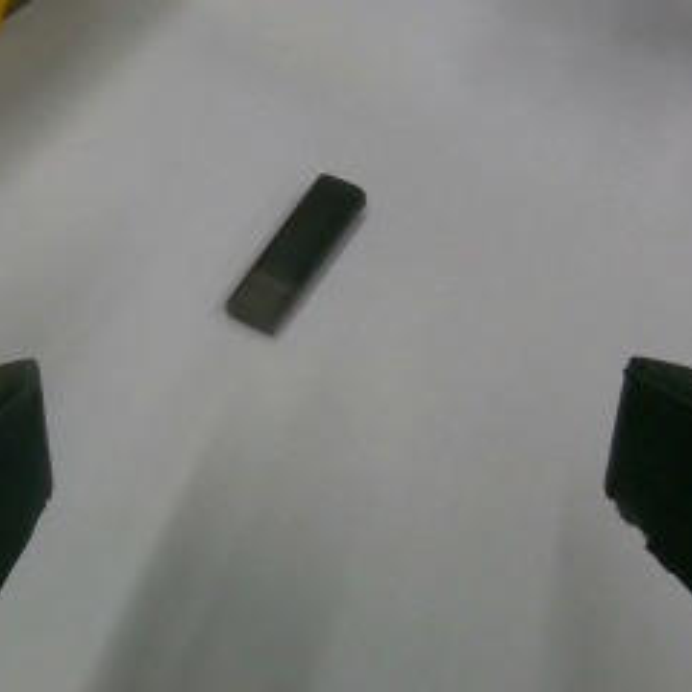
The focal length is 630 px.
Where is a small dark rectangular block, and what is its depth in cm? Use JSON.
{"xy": [263, 298], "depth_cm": 18.1}
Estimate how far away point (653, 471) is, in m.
0.09
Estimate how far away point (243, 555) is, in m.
0.15
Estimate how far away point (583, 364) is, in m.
0.18
